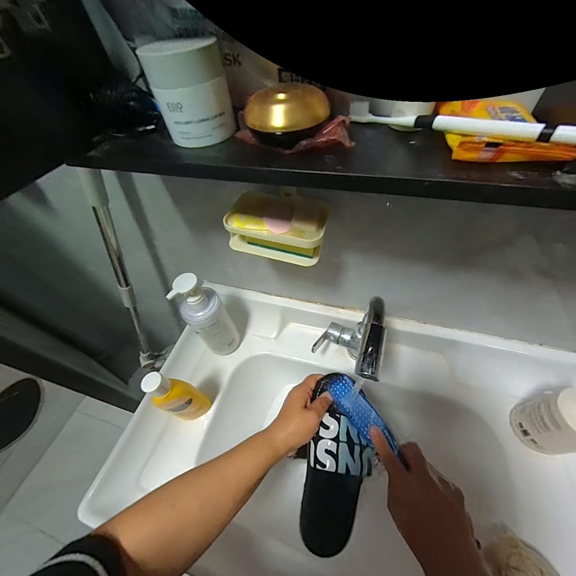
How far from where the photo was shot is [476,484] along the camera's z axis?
45.6 centimetres

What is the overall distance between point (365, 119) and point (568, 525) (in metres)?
0.665

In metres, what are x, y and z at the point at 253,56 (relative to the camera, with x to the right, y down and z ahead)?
(-0.034, -0.229, 0.249)

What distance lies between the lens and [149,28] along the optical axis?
0.815 feet

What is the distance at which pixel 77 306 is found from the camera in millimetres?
1019

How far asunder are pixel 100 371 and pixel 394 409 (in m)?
1.319

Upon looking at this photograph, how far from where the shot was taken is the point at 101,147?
28.2 centimetres

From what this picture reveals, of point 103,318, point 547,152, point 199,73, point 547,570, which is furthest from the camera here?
point 103,318

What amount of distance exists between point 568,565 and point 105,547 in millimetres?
628

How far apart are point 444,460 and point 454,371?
17.3cm

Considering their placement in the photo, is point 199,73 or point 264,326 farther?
point 264,326

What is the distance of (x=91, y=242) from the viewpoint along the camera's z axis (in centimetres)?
88.5

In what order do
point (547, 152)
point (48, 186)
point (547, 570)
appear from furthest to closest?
point (48, 186) → point (547, 570) → point (547, 152)

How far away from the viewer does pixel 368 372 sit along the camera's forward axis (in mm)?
287

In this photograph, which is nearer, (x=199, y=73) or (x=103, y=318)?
(x=199, y=73)

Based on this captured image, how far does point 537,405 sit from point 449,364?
143mm

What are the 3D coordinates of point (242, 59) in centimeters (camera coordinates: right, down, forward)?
(-4.5, -22.9, 25.2)

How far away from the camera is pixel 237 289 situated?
65.7 centimetres

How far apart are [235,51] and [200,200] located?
0.266 meters

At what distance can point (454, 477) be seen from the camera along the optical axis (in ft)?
1.566

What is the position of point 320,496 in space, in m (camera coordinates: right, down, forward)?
(0.049, 0.316, 0.382)

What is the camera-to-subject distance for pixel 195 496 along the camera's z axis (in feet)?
0.925

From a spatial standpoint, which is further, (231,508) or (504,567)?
(504,567)
